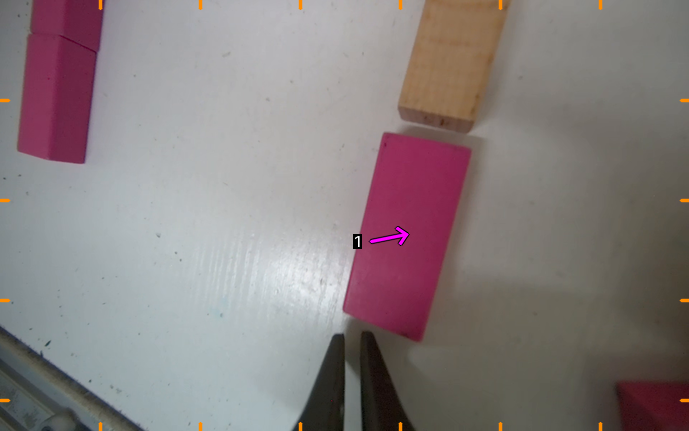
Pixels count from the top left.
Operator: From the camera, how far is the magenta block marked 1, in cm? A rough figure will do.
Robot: 8 cm
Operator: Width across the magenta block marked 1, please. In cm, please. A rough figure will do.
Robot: 3 cm
